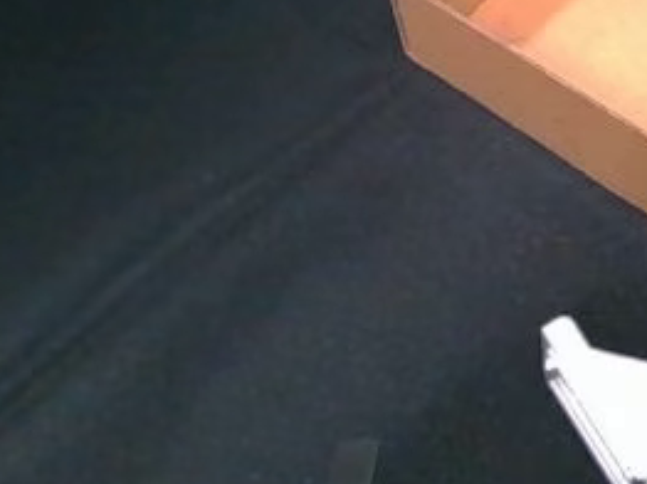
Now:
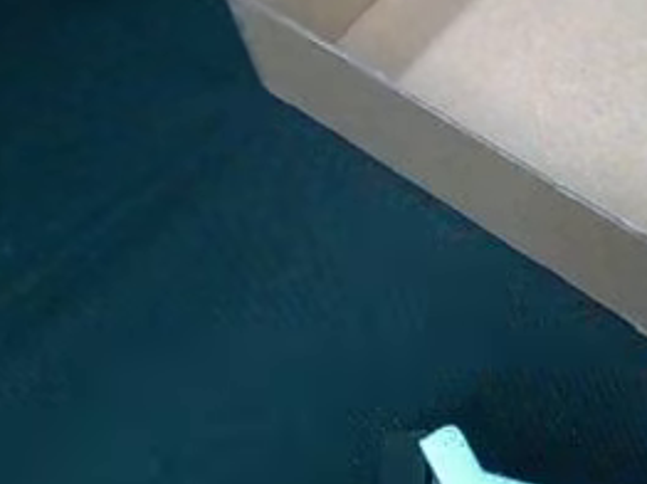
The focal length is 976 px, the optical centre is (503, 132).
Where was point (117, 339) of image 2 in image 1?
[297, 247]
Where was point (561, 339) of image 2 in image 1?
out of view
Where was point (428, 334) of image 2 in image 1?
[541, 254]
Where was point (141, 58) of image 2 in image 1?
[306, 27]
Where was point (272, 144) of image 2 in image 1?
[415, 101]
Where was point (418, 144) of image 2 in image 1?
[538, 103]
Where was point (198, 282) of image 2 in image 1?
[359, 207]
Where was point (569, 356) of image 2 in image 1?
out of view
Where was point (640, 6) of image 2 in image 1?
out of view
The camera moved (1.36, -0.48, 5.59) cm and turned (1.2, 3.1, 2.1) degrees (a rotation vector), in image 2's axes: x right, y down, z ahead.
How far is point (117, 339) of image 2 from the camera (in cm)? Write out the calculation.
In image 1: (297, 247)
Lens distortion: small
With the camera's turn undone = (297, 247) rotated by (-1.2, -3.1, -2.1) degrees = (245, 278)
Parallax in x = 245 − 117 = 128 px
Pixels from centre = 245 − 503 = -258 px
Depth = (focal length × move right − pixels from centre × move ahead) / parallax = (976 × 1.36 − (-258) × 5.59) / 128 = (1327.36 − (-1442.22)) / 128 = 2769.58 / 128 = 21.6 cm
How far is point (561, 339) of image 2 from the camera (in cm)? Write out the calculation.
In image 1: out of view, so can't triangulate
Depth by eye ≈ 20.9 cm
